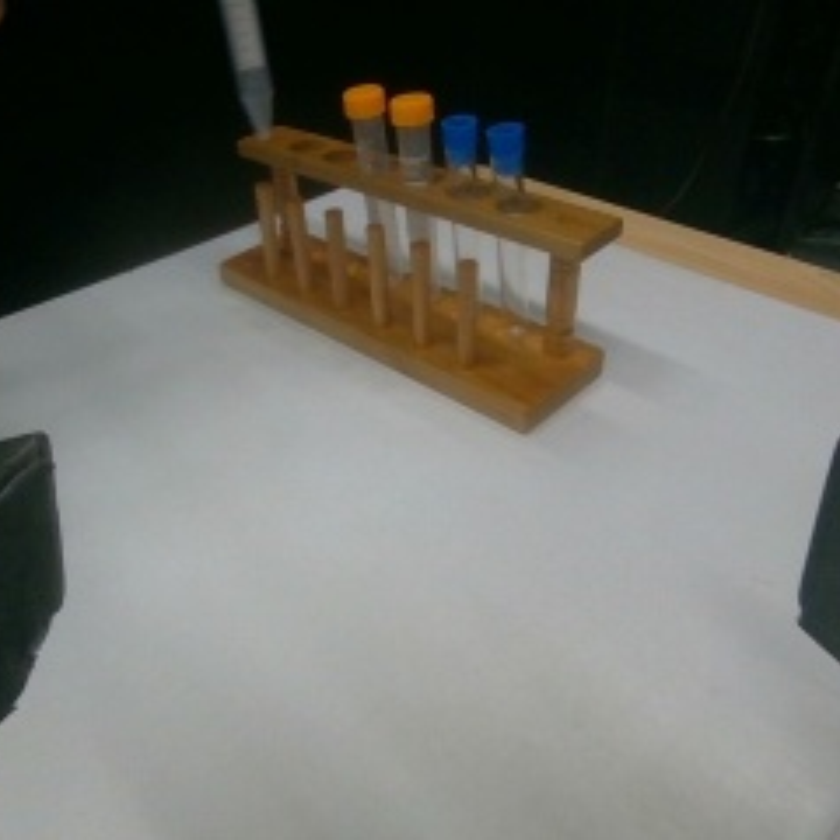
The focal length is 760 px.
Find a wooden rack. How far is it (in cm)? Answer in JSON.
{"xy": [509, 365], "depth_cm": 37.8}
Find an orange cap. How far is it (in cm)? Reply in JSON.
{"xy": [365, 96], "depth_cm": 38.6}
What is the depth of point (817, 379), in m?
0.376
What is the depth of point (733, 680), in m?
0.252
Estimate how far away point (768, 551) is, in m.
0.295
